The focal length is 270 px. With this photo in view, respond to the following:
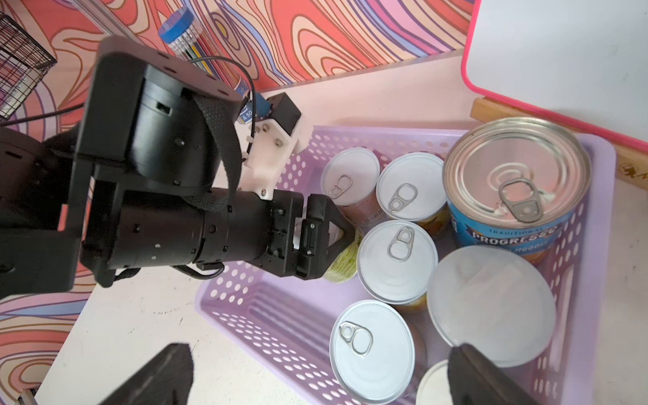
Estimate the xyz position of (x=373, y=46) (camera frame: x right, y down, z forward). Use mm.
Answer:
(89, -260, 480)

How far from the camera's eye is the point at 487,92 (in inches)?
11.56

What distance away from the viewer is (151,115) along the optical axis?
0.458 feet

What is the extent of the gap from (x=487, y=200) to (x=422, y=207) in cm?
7.5

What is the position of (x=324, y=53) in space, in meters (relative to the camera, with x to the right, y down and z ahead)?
(0.000, -0.273, 0.527)

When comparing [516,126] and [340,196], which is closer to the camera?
[516,126]

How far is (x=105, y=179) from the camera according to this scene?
0.142m

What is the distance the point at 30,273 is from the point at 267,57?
555mm

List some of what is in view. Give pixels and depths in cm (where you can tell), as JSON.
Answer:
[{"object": "small can", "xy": [344, 259]}, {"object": "bigger blue-label can", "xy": [516, 185], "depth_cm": 18.8}]

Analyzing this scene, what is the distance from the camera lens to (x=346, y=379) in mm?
228

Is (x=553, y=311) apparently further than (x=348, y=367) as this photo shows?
No

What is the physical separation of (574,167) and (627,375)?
0.517ft

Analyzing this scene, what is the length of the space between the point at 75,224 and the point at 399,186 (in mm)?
258

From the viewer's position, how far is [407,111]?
1.356 feet

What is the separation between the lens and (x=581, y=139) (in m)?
0.205

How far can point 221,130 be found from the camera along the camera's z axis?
0.514 ft

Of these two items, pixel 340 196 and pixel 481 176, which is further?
pixel 340 196

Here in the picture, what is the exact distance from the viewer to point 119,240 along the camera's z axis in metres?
0.155
